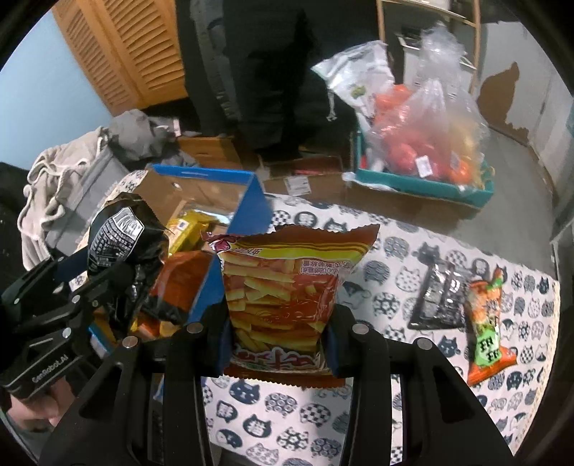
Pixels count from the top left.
**Distance, the surface at 403,106 to the surface at 304,211?**
25.8 cm.

**Distance, the surface at 382,220 to the surface at 264,61?**
38.6 cm.

**Distance, the surface at 346,91 to the surface at 391,307?**
42.0 cm.

**How far from the camera would you say the surface at 196,182 is?**
34.8 cm.

**Where along the depth axis is the surface at 264,61, counting from the camera?**
35.6 cm.

